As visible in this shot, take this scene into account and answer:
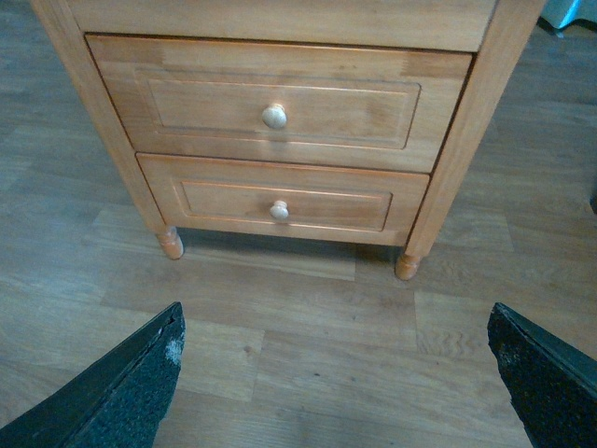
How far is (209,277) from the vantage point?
66.0cm

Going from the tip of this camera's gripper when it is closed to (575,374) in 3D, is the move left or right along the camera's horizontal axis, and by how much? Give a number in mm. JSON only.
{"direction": "right", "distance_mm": 45}

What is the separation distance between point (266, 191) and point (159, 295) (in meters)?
0.289

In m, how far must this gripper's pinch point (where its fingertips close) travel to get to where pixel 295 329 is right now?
0.517

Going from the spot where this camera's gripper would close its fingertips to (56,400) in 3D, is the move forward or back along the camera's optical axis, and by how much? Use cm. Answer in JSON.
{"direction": "back", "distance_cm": 3.6}

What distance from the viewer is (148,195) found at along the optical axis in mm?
538

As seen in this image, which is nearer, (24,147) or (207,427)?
(207,427)

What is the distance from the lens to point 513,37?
0.318m

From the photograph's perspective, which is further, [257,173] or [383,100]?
[257,173]

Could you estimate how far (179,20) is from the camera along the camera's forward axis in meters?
0.339

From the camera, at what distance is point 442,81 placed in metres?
0.356

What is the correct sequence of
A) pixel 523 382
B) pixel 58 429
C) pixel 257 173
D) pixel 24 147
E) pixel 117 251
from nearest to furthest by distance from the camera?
1. pixel 58 429
2. pixel 523 382
3. pixel 257 173
4. pixel 117 251
5. pixel 24 147

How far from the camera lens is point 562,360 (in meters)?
0.074

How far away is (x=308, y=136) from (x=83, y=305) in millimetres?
489

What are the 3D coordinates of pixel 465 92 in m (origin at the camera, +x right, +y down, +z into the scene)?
(0.164, -0.133, 0.361)

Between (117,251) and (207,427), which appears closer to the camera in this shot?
(207,427)

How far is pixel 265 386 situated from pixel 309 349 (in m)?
0.086

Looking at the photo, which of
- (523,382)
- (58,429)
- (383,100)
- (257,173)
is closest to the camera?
(58,429)

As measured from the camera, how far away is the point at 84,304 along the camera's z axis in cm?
62.8

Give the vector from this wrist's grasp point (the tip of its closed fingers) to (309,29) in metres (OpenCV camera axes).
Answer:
(0.001, -0.201, 0.231)

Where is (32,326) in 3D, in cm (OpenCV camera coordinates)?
(-43.8, 16.0, 60.3)

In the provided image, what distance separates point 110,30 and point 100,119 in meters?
0.117

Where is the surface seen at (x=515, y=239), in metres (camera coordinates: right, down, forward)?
(0.417, 0.021, 0.711)

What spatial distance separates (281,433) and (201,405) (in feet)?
0.397

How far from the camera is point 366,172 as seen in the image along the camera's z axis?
45.5cm

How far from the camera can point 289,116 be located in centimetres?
40.5

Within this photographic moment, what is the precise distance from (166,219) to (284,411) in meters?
0.336
